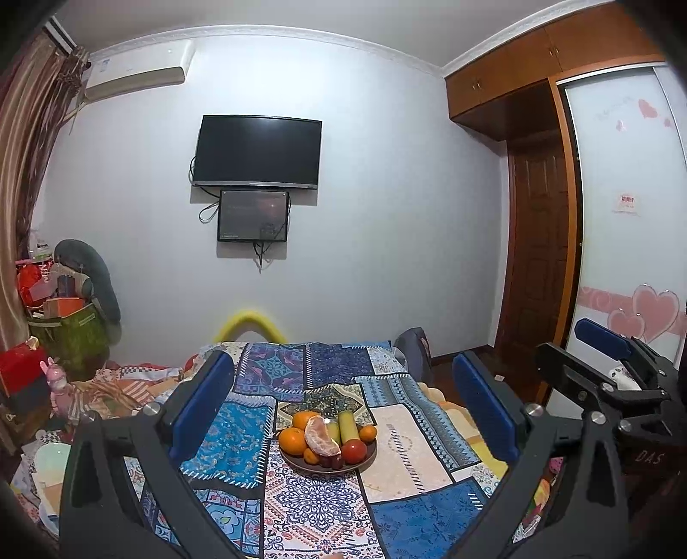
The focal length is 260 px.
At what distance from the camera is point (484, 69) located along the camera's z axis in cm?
124.0

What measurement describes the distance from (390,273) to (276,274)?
74.0 centimetres

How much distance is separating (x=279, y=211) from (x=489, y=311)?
197.8 cm

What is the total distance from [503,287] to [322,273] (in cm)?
163.4

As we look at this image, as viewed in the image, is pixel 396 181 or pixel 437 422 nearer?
pixel 437 422

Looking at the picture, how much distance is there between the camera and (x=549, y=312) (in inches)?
62.20

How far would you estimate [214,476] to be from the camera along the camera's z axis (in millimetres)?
319

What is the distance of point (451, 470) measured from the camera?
1.252ft

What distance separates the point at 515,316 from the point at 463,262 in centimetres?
70.2

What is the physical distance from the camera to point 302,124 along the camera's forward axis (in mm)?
1370

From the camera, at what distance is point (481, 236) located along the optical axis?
2.00 metres

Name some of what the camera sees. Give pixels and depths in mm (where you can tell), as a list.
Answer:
- TV [257,151]: 1313 mm
- red tomato [354,451]: 402 mm
- patchwork cloth [314,507]
- green box [73,335]
- pink toy [56,382]
- wooden door [536,266]: 1720 mm

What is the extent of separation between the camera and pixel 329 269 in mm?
1617

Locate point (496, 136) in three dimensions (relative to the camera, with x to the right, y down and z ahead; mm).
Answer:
(1369, -1260, 1855)

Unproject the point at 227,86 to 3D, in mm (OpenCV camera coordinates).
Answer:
(-736, -1197, 1223)

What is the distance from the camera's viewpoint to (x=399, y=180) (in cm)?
168.1

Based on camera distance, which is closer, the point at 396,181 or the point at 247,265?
the point at 247,265

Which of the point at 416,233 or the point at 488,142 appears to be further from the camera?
the point at 488,142
